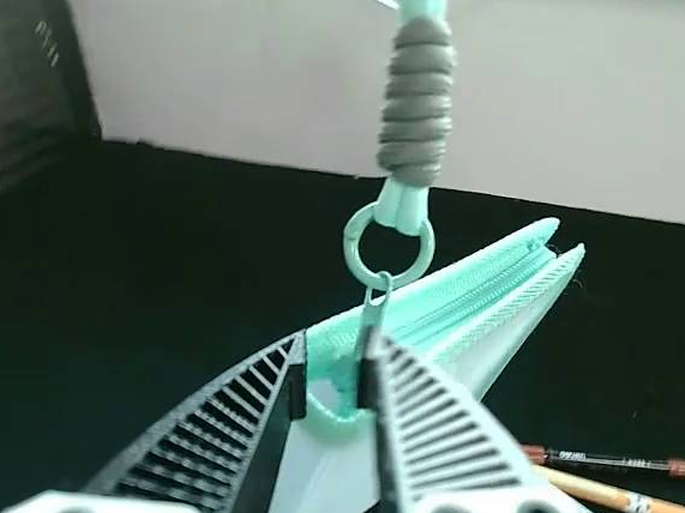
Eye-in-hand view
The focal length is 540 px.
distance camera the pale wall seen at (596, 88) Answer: Maybe 20.5 inches.
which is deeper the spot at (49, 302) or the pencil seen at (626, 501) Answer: The spot at (49, 302) is farther.
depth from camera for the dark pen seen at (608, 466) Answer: 12.5 inches or so.
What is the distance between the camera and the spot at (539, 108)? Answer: Roughly 21.5 inches.
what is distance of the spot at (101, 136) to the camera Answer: The depth is 28.6 inches.
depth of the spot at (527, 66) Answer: I'd say 20.6 inches.
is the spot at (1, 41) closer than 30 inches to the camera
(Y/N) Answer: Y.
